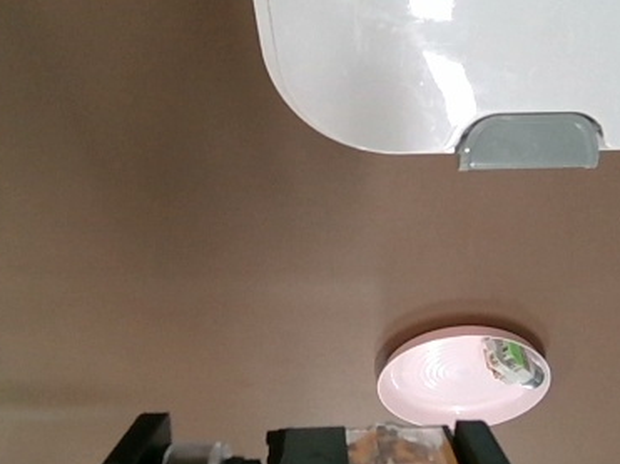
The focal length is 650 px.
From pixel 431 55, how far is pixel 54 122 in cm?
33.0

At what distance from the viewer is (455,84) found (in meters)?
0.272

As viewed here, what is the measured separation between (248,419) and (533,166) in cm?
58.8

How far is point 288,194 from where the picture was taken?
1.736 ft

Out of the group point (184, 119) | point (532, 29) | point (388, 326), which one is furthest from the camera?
point (388, 326)

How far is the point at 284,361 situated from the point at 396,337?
0.410ft

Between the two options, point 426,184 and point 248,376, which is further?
point 248,376

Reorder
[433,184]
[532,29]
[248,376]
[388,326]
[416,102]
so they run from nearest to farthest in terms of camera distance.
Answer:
[532,29] → [416,102] → [433,184] → [388,326] → [248,376]

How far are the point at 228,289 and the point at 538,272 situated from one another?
0.947ft

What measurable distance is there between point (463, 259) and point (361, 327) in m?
0.136

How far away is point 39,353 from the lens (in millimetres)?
709

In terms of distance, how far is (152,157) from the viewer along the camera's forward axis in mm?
510

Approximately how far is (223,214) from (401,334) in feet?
0.756

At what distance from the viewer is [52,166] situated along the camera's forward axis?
521mm

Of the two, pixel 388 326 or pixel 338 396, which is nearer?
pixel 388 326

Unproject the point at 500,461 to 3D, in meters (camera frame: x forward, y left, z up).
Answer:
(0.132, -0.039, -0.047)

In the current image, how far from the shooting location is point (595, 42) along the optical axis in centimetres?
25.4

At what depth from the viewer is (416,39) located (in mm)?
259

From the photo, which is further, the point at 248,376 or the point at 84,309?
the point at 248,376

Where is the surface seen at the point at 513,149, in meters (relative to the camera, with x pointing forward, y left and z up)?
(0.287, -0.093, 0.038)

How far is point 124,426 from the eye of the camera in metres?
0.815

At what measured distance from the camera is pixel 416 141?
0.963 feet

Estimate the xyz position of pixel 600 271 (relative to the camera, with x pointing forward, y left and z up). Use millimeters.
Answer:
(573, -265, -36)
